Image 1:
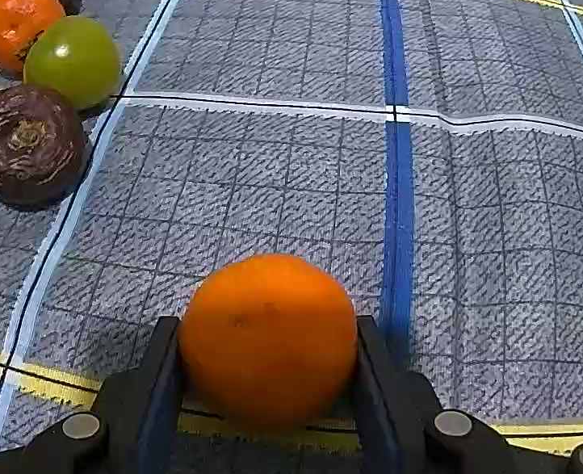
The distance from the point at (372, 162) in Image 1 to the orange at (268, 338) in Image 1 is 8.3 cm.
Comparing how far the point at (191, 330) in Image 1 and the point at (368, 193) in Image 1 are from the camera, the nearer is the point at (191, 330) in Image 1.
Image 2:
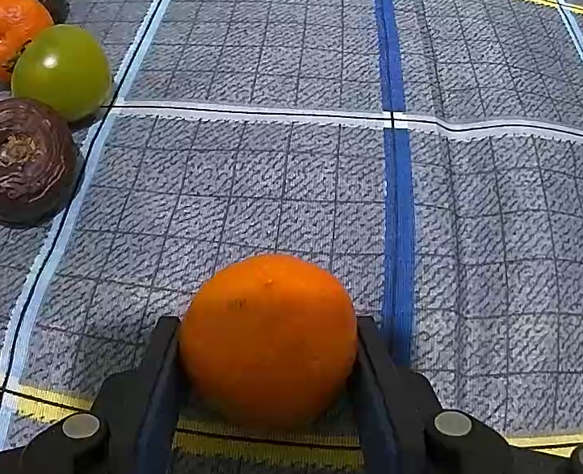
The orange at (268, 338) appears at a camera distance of 9.6 cm.
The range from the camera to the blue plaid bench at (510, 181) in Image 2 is 15.4 cm.
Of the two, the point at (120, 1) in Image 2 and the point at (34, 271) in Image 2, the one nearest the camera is the point at (34, 271) in Image 2.
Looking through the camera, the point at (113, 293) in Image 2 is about 13.4 cm away.
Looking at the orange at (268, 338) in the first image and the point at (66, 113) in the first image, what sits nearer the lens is the orange at (268, 338) in the first image.
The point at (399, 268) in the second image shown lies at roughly 13.9 cm from the camera.
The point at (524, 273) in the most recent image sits 13.6 cm from the camera.
